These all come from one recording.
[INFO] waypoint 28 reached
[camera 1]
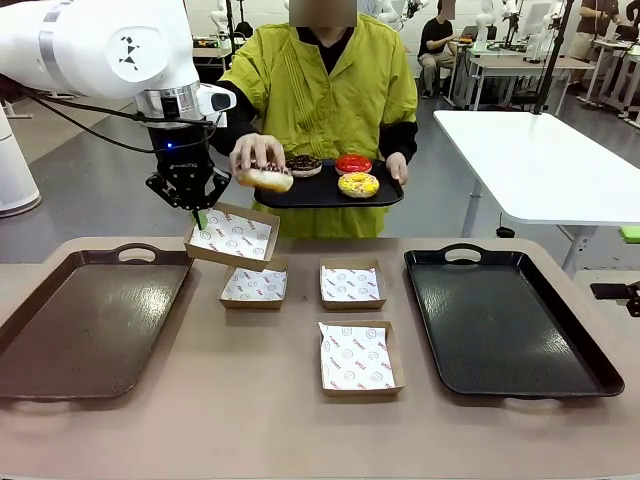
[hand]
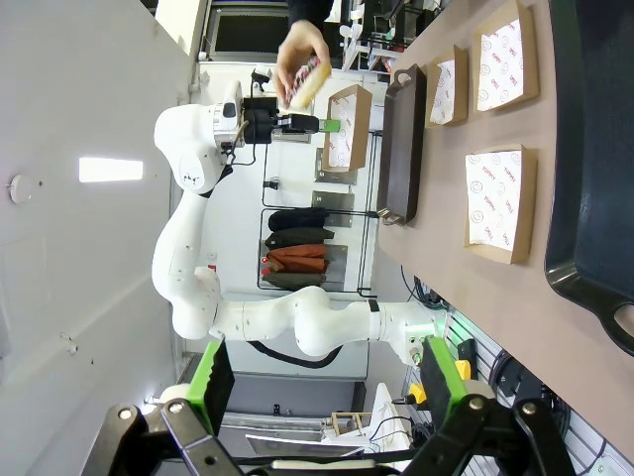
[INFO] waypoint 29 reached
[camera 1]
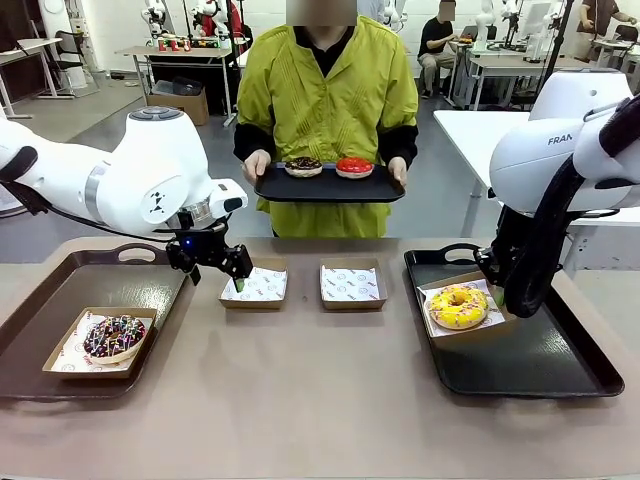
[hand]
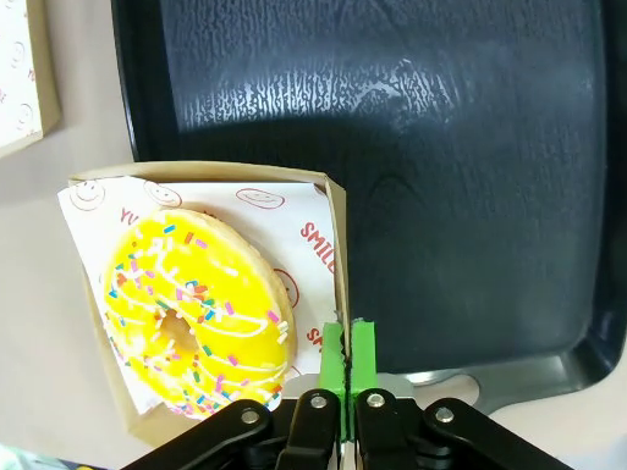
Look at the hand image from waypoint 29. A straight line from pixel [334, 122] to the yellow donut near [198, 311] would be 0.13 metres long.
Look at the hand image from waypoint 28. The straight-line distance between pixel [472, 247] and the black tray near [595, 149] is 0.26 metres.
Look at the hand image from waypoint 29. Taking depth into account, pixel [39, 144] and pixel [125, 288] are 0.17 metres apart.
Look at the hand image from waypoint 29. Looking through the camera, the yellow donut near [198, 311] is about 0.16 metres away.
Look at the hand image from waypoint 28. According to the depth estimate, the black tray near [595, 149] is 0.27 metres from the camera.
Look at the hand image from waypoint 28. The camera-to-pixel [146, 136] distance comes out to 3.13 metres.
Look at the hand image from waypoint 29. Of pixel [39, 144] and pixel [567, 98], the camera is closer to pixel [567, 98].
